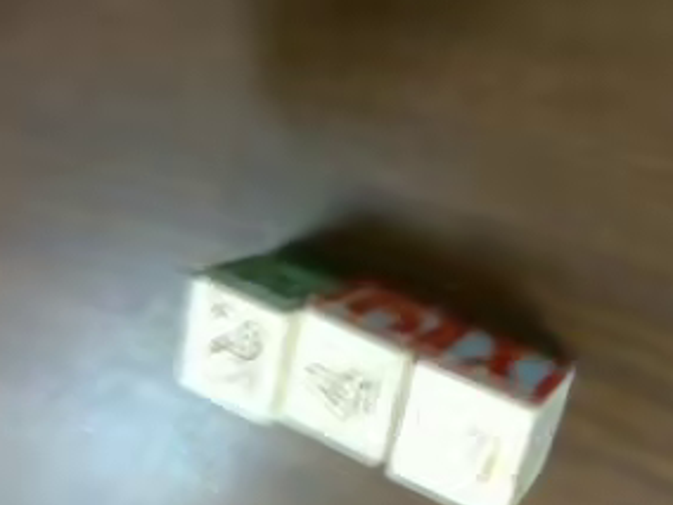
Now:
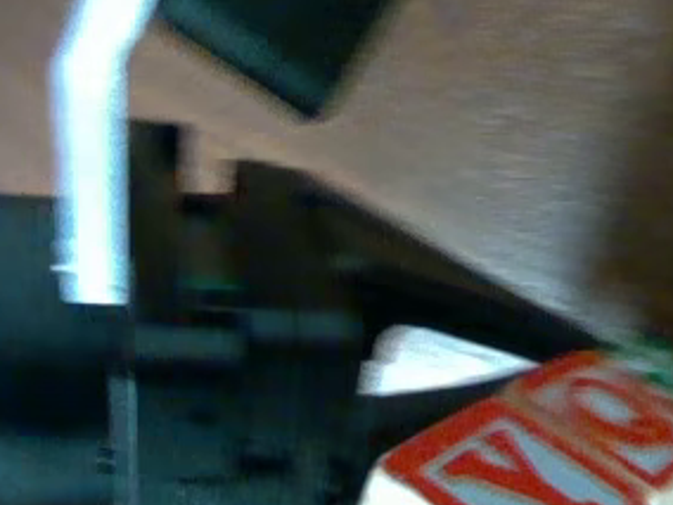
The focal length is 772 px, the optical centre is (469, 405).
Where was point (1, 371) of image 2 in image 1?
out of view
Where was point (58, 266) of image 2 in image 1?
out of view
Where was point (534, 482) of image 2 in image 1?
moved
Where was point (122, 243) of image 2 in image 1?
out of view
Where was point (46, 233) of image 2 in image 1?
out of view
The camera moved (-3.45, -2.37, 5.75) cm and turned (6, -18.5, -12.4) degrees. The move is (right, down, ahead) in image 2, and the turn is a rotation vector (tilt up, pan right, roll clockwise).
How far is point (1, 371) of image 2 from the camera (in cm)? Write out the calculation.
Match in image 1: out of view, so can't triangulate
Estimated depth ≈ 10.6 cm
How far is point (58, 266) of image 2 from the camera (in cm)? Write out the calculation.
Match in image 1: out of view, so can't triangulate
Estimated depth ≈ 11.2 cm
